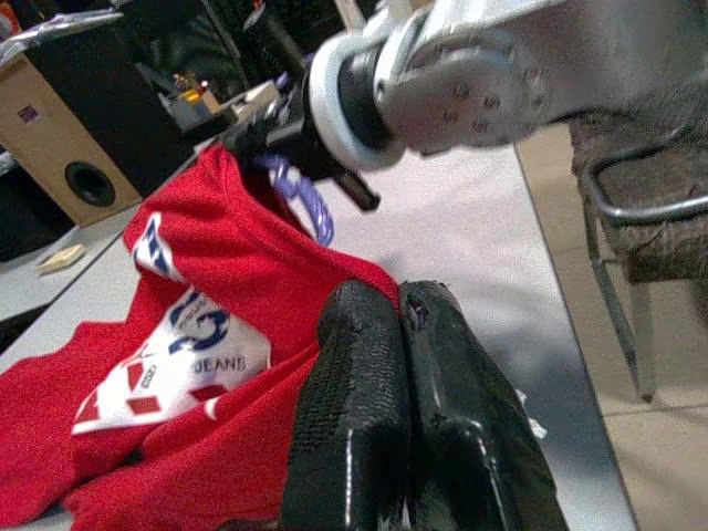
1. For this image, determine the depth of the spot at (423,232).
38.6 cm
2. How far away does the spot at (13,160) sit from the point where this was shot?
92.5 cm
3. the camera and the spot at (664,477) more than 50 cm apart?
Yep
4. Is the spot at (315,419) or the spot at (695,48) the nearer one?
The spot at (315,419)
